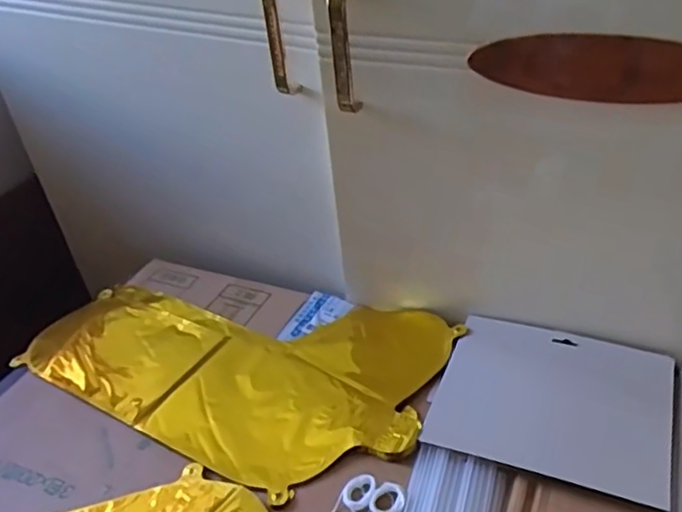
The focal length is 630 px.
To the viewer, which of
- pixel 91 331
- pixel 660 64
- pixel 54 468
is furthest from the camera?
pixel 91 331

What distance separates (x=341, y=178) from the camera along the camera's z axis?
62.1 centimetres

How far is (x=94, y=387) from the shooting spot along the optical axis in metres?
0.62

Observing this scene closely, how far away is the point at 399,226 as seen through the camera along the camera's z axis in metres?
0.66

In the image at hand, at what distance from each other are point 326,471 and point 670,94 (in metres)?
0.39

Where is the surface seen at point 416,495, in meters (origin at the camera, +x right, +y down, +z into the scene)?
(0.059, 0.186, 0.484)

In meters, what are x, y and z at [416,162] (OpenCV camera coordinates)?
(0.077, -0.095, 0.639)

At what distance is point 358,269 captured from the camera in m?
0.67

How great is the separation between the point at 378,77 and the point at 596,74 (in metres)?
0.20

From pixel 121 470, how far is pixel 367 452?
0.668 feet

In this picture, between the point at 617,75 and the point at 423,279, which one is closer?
the point at 617,75

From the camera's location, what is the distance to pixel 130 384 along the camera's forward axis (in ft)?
2.03

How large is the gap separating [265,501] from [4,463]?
23.3cm

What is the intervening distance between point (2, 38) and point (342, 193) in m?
0.53

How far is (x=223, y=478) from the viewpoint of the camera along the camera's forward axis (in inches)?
20.35

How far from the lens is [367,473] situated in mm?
497

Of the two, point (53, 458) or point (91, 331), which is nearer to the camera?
point (53, 458)

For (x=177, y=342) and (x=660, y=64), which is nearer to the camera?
(x=660, y=64)

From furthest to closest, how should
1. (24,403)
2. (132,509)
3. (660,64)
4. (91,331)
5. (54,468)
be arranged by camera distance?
(91,331) > (24,403) > (54,468) > (132,509) > (660,64)

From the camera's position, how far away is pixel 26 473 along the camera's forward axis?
1.808 ft

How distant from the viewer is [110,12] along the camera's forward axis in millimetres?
1067

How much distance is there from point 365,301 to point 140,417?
0.25 m

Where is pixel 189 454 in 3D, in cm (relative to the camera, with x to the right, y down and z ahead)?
(-12.5, 16.6, 53.9)
